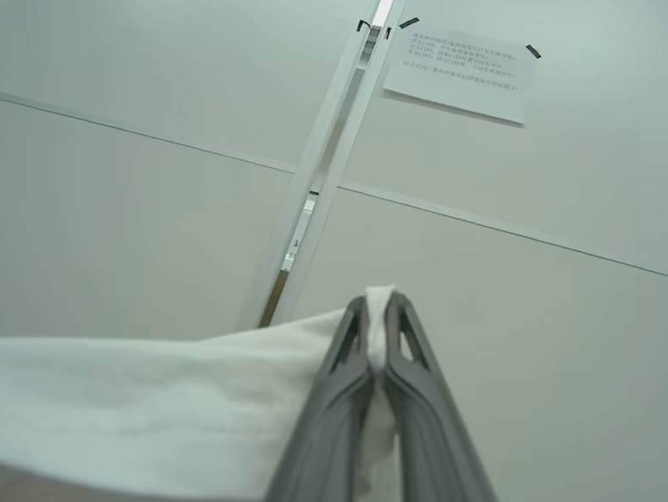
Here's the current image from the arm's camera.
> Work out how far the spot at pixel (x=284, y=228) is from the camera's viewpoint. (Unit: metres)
0.801 metres, roughly.
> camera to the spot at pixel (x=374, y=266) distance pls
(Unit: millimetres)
Around 777 millimetres.
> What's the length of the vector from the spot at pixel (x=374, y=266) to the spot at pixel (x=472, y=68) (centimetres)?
Roughly 44.3 centimetres.
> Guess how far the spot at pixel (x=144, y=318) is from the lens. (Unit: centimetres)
About 73.5 centimetres.
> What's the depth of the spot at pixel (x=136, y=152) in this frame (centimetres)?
Around 85.0 centimetres.
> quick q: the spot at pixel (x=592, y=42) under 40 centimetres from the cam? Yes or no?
No
